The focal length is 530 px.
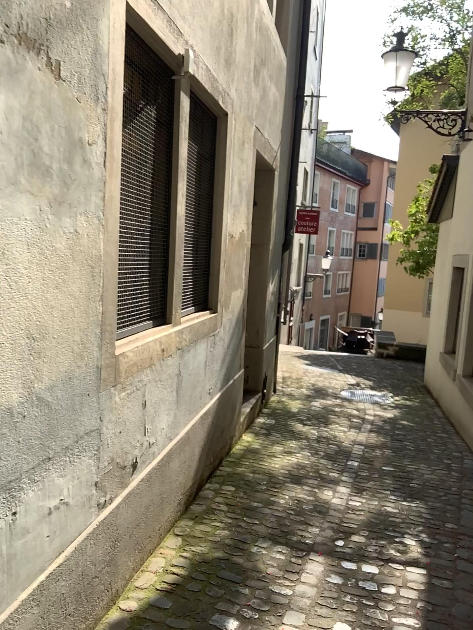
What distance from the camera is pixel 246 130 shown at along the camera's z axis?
3.97 meters

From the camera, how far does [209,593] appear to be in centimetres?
227

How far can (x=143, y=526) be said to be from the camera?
8.06 ft

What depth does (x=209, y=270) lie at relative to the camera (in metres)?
3.45

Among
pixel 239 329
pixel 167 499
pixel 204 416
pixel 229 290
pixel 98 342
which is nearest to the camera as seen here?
pixel 98 342

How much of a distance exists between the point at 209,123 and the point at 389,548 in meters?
2.69

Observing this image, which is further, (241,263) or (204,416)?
(241,263)

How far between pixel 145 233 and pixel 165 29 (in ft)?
2.85

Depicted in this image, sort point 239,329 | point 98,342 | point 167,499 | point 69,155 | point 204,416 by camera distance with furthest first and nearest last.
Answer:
point 239,329 → point 204,416 → point 167,499 → point 98,342 → point 69,155

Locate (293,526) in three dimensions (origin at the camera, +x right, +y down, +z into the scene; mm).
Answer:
(317, 1219, 2998)

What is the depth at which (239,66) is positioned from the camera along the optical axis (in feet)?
11.8

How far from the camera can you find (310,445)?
4598 mm

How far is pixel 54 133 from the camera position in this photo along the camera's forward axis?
58.5 inches

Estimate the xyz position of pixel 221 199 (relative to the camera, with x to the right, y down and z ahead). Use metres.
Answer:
(-0.10, -0.76, 3.49)

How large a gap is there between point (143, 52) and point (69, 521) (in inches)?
72.8

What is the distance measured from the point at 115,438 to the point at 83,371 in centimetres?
43

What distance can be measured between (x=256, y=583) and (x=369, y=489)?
1.51 metres

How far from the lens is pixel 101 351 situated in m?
1.90

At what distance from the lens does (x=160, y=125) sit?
2449 mm

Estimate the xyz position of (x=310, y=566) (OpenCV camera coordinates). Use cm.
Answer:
(36, 124, 257)

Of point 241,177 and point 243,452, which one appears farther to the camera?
point 243,452

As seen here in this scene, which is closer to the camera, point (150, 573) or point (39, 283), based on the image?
point (39, 283)

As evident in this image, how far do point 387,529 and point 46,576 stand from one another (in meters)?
2.06
